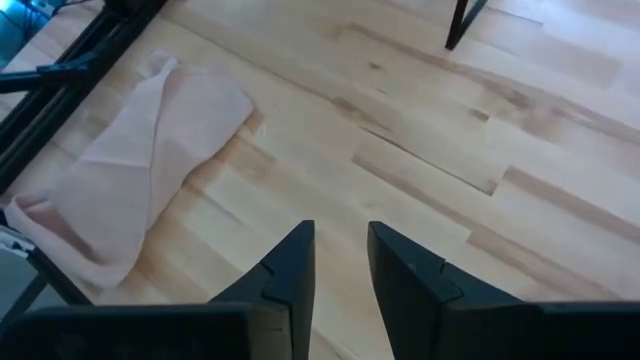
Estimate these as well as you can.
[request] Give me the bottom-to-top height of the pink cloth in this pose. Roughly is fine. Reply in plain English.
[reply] Its top is 8 cm up.
